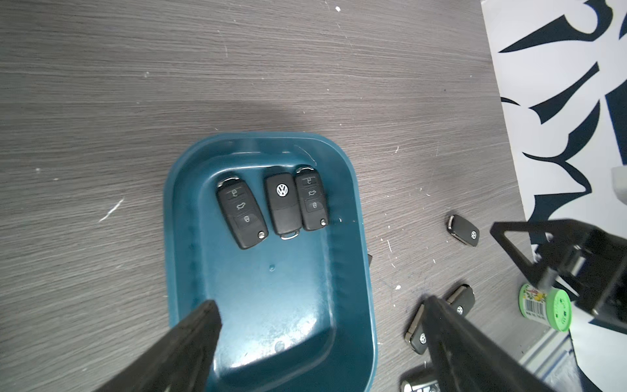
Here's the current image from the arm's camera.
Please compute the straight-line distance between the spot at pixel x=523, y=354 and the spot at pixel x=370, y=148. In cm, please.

49.6 centimetres

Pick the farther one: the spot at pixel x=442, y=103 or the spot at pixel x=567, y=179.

The spot at pixel x=567, y=179

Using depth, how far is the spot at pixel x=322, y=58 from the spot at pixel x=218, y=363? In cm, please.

35.5 centimetres

